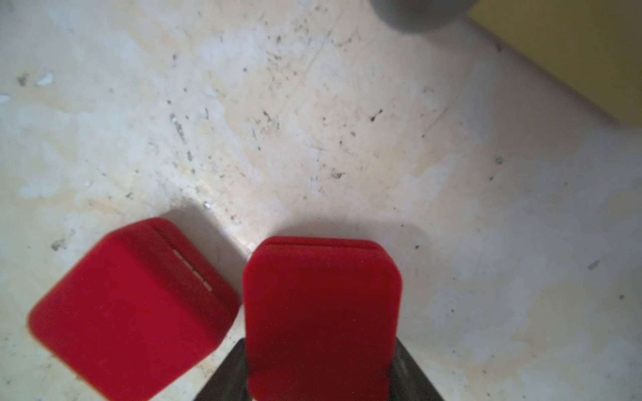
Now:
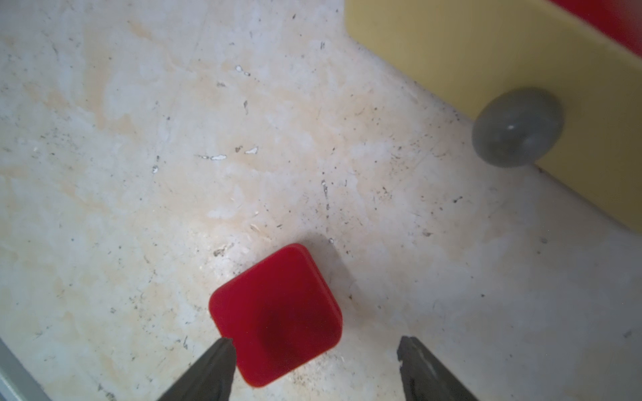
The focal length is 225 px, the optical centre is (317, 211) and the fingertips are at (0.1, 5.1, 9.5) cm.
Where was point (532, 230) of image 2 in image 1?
[485, 146]
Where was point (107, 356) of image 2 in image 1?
out of view
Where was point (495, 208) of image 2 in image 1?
[432, 121]
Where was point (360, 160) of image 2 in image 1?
[220, 70]
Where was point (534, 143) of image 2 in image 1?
out of view
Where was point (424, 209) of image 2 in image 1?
[329, 137]
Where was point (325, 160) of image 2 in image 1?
[167, 78]
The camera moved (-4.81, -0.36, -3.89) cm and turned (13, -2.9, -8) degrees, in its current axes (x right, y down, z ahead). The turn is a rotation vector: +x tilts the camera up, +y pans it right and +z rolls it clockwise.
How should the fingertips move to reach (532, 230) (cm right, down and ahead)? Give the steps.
Match in image 1: (485, 146)
Lens distortion: small
Without the rotation = (485, 146) rotated by (-13, 2.9, 8) degrees = (502, 222)
Shift in x = 502 − 532 = -30 px
Pixels from centre = 502 − 317 = 185 px
Depth = (focal length × move right − pixels from centre × move ahead) ÷ shift = (225 × (-4.81) − 185 × (-3.89)) ÷ (-30) = (-1082.25 − (-719.65)) ÷ (-30) = -362.6 ÷ (-30) = 12.1 cm
Right of the camera = (x − centre x) × depth ÷ focal length = (532 − 317) × 12.1 ÷ 225 = 11.6 cm
Down from the camera = (y − centre y) × depth ÷ focal length = (230 − 211) × 12.1 ÷ 225 = 1.0 cm
From the fingertips = (right, down, depth) − fingertips = (11.6, 1.0, 12.1) − (0.1, 5.1, 9.5) = (11.5, -4.1, 2.6) cm
Is that point where the fingertips would close? no
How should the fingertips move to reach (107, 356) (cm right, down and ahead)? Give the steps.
Match in image 1: out of view, so can't triangulate
Depth ≈ 14.6 cm
Right of the camera ≈ -13.7 cm
Down from the camera ≈ 8.8 cm
From the fingertips = (right, down, depth) − fingertips = (-13.7, 8.8, 14.6) − (0.1, 5.1, 9.5) = (-13.8, 3.7, 5.1) cm
Is that point where the fingertips would close? no
